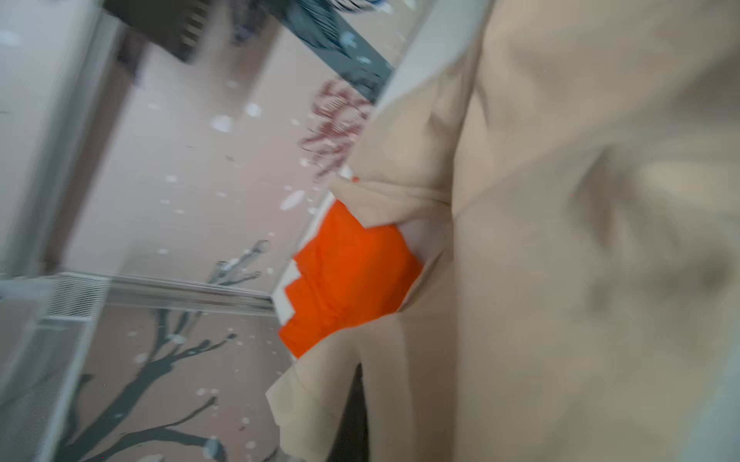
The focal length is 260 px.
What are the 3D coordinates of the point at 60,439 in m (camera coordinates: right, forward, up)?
(-0.377, 0.318, -0.246)

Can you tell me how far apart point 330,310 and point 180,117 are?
413 mm

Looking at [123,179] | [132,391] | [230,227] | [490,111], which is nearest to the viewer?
[490,111]

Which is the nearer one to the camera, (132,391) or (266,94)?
(132,391)

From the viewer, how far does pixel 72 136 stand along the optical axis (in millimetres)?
368

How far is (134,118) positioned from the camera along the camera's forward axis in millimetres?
423

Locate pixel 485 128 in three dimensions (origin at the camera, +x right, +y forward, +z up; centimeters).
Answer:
(11.0, 24.6, 8.6)

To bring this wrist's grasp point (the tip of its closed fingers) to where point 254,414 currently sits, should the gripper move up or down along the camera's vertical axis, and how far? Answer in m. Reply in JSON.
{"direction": "down", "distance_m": 0.268}

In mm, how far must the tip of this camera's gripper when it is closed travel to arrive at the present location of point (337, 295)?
381

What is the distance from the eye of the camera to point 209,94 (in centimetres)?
46.2

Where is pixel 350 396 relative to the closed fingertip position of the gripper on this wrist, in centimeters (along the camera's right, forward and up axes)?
(-0.4, -1.8, 0.4)

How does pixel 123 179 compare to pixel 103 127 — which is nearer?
pixel 103 127

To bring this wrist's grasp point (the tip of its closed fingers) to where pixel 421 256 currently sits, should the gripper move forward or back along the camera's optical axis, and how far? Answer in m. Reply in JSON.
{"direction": "forward", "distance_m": 0.295}

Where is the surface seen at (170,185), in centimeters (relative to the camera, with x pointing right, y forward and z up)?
(-37.3, 49.0, 7.0)

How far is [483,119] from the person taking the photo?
248 millimetres

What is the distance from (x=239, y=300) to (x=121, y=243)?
0.844ft

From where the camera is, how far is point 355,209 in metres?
0.42

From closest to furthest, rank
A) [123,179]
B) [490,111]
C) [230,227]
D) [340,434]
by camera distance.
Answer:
[340,434] < [490,111] < [123,179] < [230,227]

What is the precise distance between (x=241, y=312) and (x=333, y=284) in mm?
317

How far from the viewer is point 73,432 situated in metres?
0.33

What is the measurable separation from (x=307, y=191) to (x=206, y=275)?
0.29 meters

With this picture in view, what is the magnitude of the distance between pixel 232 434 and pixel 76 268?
1.288 ft

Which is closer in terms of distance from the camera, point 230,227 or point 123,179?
point 123,179

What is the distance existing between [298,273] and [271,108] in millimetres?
335

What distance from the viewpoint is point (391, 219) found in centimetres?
40.2

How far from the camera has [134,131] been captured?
1.410 feet

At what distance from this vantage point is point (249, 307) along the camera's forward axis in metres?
0.66
